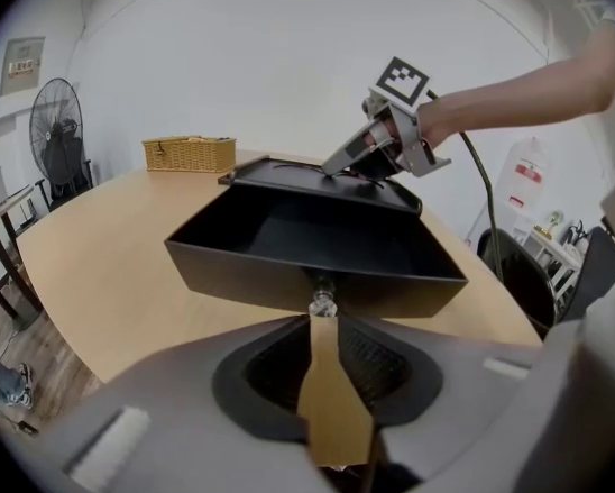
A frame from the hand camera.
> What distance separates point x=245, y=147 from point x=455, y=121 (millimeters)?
roughly 999 mm
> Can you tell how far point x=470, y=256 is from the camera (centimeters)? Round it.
The depth is 25 cm.
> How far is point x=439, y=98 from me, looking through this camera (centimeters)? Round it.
14 cm, roughly.
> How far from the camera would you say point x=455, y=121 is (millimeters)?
It's roughly 142 mm from the lens.
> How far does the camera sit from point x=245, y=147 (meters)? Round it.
Approximately 0.86 m.
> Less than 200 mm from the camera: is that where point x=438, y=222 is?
No
